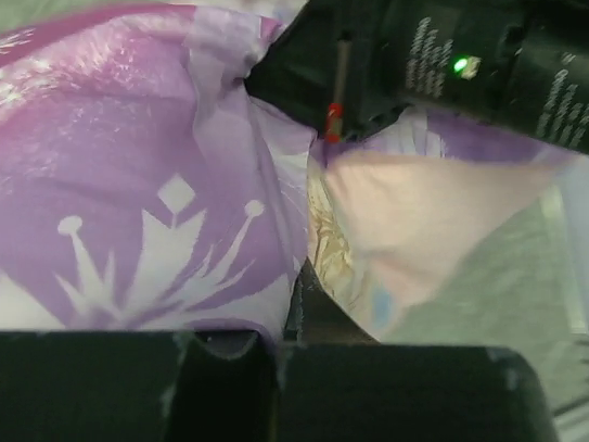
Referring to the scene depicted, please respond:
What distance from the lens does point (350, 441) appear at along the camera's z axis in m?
0.030

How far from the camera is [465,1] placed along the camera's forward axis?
0.162 metres

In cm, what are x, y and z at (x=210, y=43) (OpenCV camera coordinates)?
(-4.8, -10.2, 24.3)

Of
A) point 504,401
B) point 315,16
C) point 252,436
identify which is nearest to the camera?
point 504,401

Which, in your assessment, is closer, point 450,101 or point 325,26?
point 450,101

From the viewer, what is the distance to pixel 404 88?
0.619 feet

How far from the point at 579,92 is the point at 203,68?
7.35 inches

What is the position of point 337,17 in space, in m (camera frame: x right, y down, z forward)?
(0.019, -0.090, 0.185)

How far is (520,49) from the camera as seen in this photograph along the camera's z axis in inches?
6.05

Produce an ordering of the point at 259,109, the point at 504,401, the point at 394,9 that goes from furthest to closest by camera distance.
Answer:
the point at 259,109
the point at 394,9
the point at 504,401

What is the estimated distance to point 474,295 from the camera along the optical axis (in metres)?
0.599

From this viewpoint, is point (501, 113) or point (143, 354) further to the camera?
point (501, 113)

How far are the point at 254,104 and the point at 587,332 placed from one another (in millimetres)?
718

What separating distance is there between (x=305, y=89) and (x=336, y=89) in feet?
0.130

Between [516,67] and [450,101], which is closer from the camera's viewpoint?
[516,67]

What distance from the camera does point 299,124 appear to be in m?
0.249

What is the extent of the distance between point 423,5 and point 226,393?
173 millimetres

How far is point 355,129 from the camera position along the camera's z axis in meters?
0.204

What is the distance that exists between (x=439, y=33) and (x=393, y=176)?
0.107 metres

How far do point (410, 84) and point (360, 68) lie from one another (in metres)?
0.023

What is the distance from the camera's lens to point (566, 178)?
70.2 cm

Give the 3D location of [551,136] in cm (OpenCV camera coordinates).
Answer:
(10.2, -3.4, 16.2)

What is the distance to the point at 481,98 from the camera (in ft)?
0.554
